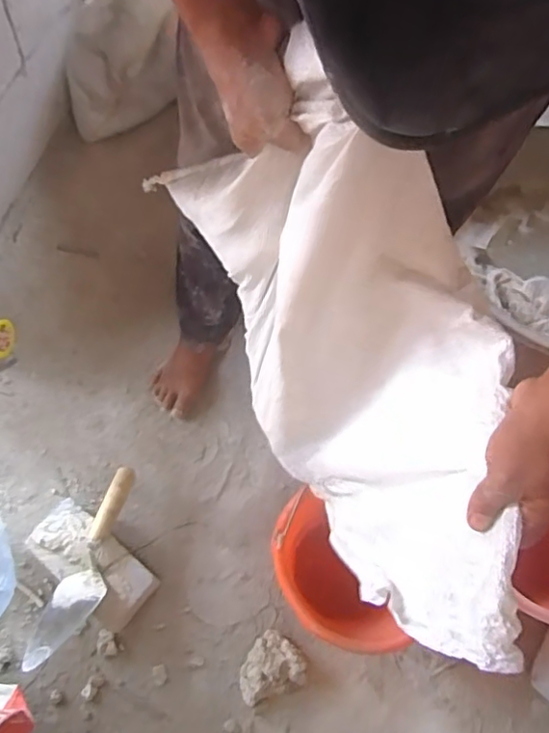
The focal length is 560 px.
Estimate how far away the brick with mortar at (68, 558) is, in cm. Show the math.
Edge pixels: (43, 519), (137, 611)
Physical span ≈ 20.0 cm
Span in pixels = √((137 - 43)² + (611 - 519)²) = 132 px
Distance from the camera = focal length · physical span / span in pixels = 560 · 20.0 / 132 = 84.8 cm
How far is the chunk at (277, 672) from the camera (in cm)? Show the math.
Edge pixels: (269, 629), (269, 698)
Physical span ≈ 10.2 cm
Span in pixels = 698 - 629 = 69 px
Distance from the camera = focal length · physical span / span in pixels = 560 · 10.2 / 69 = 82.8 cm
